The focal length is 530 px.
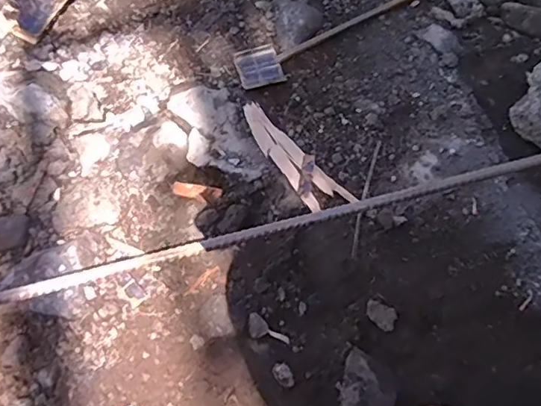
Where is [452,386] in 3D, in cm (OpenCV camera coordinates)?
(17.1, 16.5, 52.5)

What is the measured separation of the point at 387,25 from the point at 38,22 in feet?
1.526

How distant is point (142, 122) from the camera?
0.625 metres

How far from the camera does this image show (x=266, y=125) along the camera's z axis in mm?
633

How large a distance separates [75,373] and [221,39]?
16.76 inches

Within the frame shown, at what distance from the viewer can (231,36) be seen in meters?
0.695

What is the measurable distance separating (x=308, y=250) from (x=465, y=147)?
0.220m

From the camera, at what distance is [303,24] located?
0.682 m

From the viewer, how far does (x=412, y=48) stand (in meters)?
0.678

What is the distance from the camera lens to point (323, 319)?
54.0 centimetres

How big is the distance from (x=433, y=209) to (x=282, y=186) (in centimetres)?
16.7

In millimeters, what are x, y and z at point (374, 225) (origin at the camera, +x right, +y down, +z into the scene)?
(110, 19, 566)

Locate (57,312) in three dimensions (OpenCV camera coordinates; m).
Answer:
(-0.201, 0.097, 0.529)

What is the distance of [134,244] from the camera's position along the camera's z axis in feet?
1.851

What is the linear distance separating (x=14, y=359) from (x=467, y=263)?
442mm

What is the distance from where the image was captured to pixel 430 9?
2.302 ft

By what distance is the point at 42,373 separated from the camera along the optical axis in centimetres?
51.0
